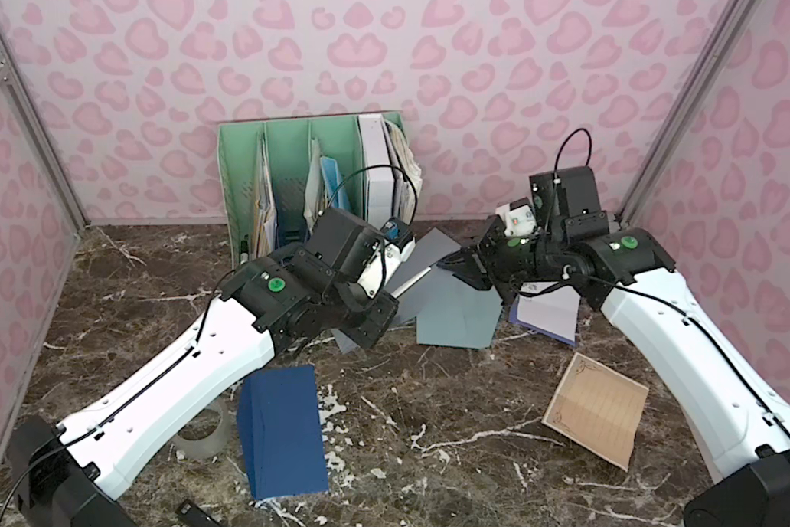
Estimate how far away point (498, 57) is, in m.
1.00
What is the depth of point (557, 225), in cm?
62.4
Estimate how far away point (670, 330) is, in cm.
50.0
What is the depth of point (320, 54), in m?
1.00
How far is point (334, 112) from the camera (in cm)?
107.7
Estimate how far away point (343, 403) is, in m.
0.96
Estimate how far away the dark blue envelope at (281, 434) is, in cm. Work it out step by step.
Actual size ≈ 12.7 cm
Edges: (242, 439), (320, 428)
Size in pixels = √((320 − 242)² + (439 − 428)²) = 79 px
Focal length ≈ 570 px
Distance from the camera = focal length × actual size / size in pixels = 570 × 12.7 / 79 = 91.6 cm
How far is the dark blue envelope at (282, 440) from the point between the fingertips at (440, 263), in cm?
38.6
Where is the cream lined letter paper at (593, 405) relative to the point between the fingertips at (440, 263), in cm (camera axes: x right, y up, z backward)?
28.9, -23.5, -16.5
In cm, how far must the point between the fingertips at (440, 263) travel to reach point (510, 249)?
12.7
